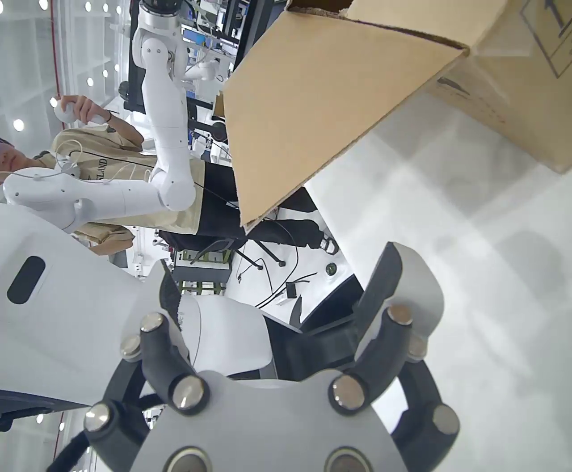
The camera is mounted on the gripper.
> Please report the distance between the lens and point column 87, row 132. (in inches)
31.1 inches
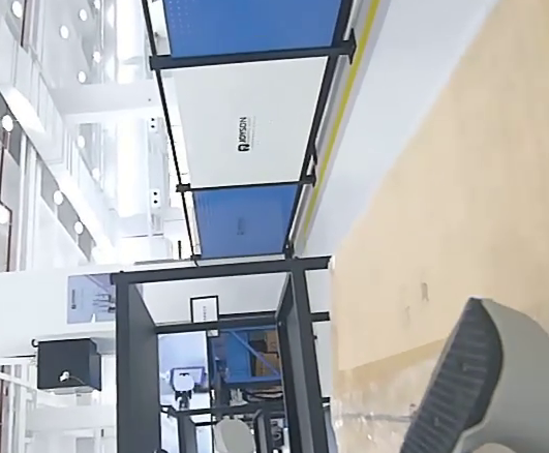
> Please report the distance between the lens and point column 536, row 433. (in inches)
3.1 inches
